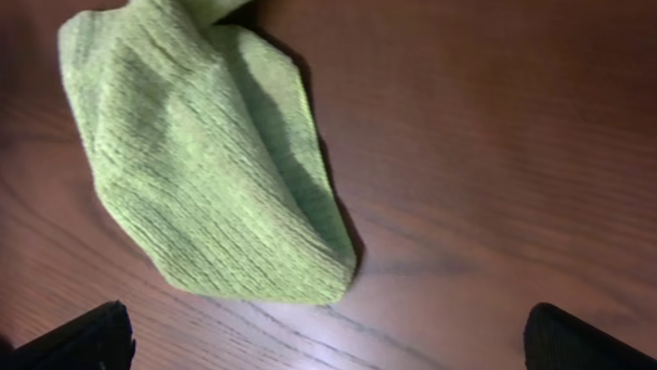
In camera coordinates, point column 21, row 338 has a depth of 342 mm.
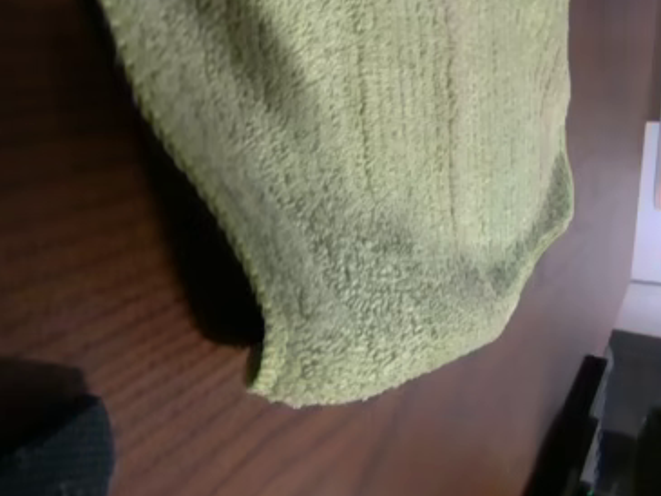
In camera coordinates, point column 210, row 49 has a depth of 110 mm.
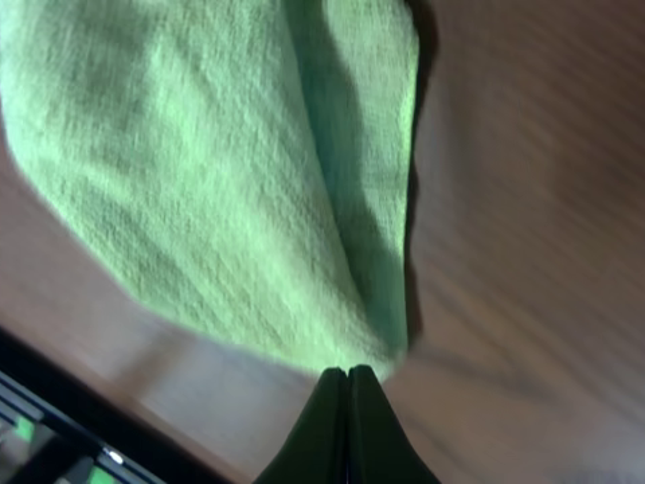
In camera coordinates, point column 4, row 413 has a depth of 306 mm.
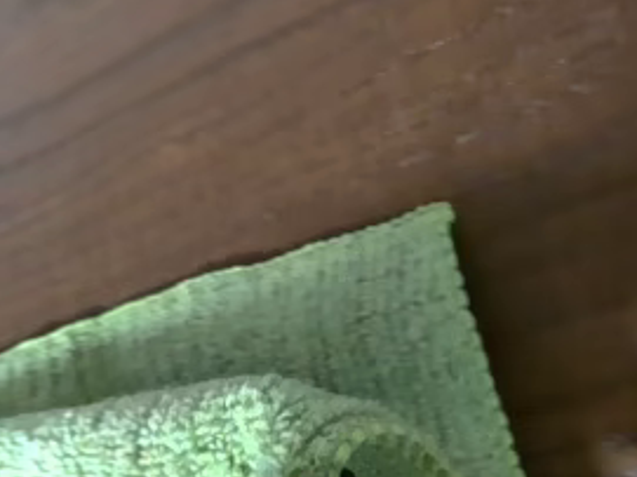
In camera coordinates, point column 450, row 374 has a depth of 123 mm.
